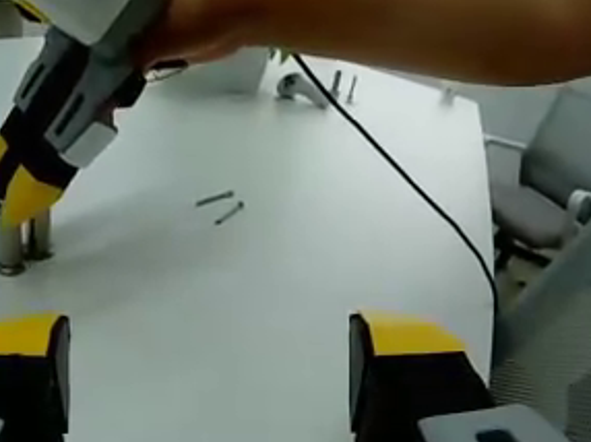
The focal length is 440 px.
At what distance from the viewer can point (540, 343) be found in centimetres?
31.0

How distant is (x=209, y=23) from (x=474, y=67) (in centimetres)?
15.9

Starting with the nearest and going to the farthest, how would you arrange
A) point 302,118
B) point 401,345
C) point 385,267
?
1. point 401,345
2. point 385,267
3. point 302,118

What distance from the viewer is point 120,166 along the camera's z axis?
444 mm

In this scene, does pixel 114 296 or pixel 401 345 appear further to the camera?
pixel 114 296

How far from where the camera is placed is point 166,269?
1.039 feet

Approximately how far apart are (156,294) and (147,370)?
0.071 m

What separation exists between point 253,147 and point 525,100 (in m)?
1.947

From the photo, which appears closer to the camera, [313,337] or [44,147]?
[44,147]

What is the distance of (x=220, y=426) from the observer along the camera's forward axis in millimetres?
214

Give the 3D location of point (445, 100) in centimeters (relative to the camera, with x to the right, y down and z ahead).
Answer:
(58.0, -42.3, 153.7)

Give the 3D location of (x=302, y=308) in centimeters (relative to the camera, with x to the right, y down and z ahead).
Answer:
(0.7, 6.6, 32.2)

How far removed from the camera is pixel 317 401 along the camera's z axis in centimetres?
24.7

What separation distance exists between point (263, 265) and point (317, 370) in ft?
0.375

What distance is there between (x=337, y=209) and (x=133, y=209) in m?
0.225

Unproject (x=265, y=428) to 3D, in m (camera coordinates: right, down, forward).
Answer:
(-0.011, 0.115, 0.220)

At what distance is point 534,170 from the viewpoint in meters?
1.677

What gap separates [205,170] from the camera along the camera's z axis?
0.493 m

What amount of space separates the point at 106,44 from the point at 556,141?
186.2 cm

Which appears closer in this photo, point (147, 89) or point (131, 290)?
point (131, 290)

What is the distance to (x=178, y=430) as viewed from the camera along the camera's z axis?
20.3cm

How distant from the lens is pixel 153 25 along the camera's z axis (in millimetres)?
209

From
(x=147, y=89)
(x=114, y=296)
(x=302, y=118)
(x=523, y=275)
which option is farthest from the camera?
(x=523, y=275)
